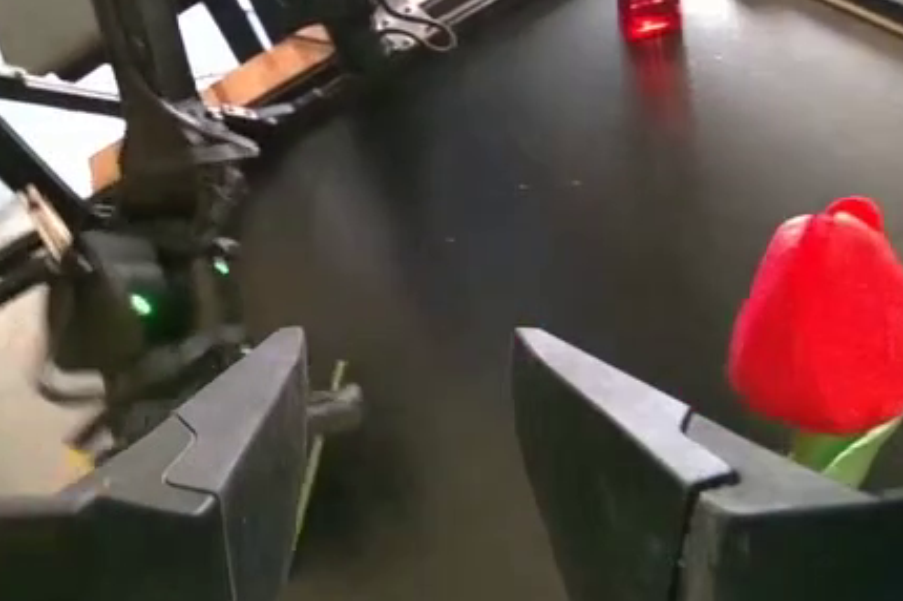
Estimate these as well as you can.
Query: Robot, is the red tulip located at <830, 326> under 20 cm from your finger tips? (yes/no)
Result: yes
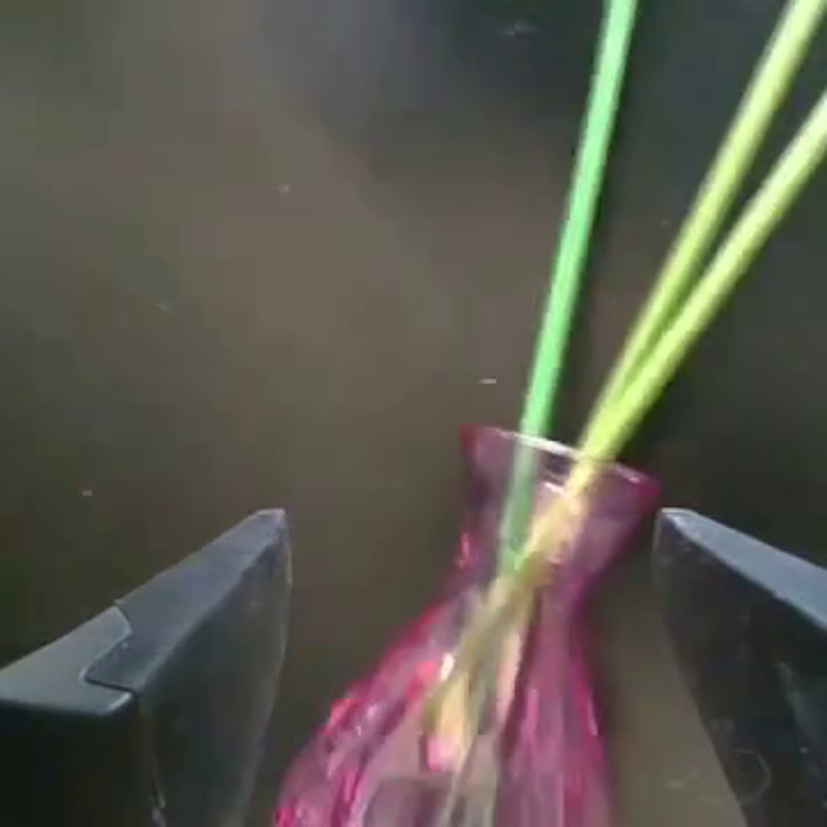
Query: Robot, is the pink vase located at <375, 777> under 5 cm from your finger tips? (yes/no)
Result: no
